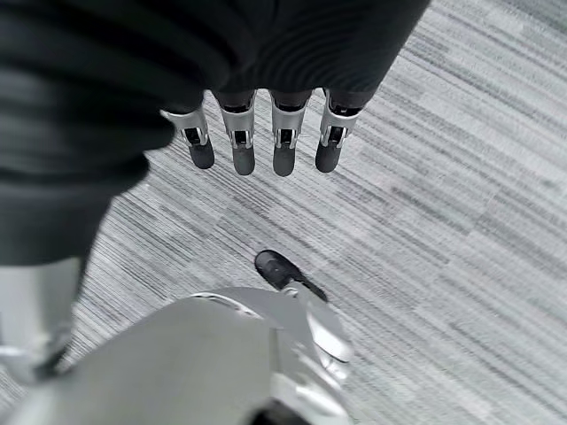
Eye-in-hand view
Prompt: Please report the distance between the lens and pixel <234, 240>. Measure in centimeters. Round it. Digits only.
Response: 63

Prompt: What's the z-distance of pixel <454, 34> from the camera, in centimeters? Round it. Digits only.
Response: 56

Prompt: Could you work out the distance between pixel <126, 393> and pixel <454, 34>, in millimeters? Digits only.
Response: 773

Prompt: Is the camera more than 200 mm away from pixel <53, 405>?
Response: No.

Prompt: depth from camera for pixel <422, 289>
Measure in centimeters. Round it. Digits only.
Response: 58

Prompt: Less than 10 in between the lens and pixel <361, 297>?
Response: No.

